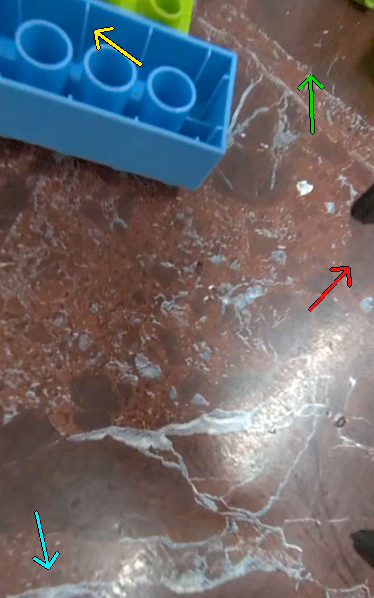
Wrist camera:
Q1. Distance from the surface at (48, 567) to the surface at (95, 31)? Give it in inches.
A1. 5.7 inches

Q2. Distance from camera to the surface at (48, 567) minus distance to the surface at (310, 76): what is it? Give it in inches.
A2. -3.2 inches

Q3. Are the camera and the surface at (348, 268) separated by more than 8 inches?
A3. Nope

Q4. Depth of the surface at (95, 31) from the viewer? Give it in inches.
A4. 4.8 inches

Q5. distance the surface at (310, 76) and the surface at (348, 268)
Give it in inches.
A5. 2.9 inches

